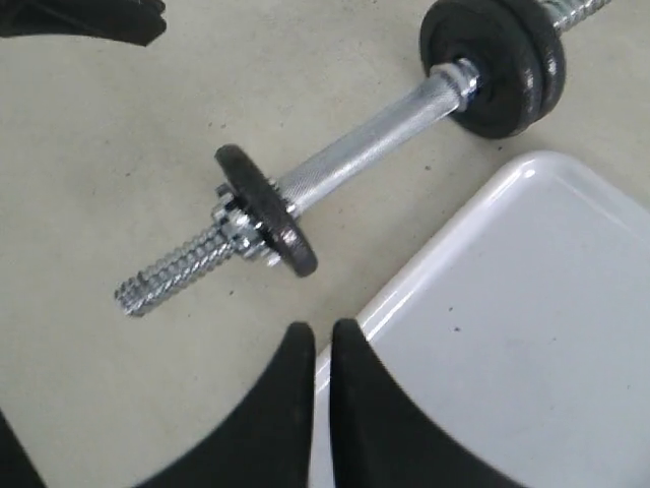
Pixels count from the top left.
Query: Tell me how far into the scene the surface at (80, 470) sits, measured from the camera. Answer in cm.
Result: 33.1
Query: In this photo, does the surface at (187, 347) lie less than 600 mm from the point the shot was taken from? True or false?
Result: True.
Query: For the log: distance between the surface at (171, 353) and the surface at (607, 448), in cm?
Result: 27.5
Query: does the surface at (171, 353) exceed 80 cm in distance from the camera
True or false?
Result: False.
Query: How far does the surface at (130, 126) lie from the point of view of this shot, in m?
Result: 0.399
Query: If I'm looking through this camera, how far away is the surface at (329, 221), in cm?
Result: 35.2
